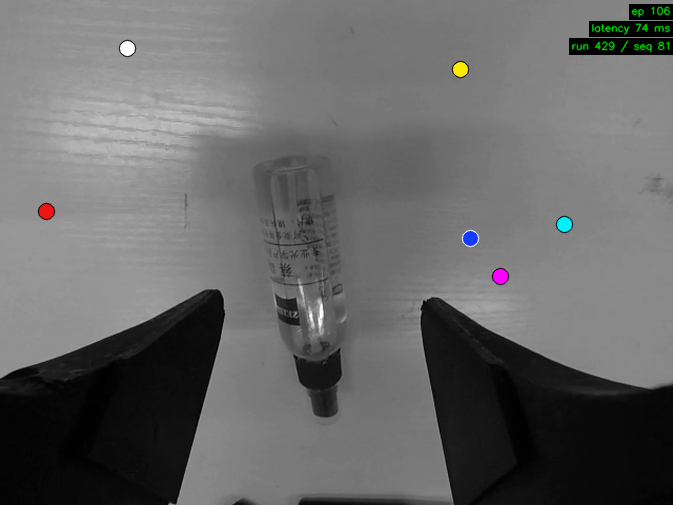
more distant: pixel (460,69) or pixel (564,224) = Pixel (564,224).
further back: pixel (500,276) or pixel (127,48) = Pixel (500,276).
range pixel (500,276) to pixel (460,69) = 10.4cm.
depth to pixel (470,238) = 20.6cm.
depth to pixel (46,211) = 17.8cm.
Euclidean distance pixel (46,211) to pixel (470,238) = 19.5cm.
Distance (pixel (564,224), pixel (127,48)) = 21.4cm.
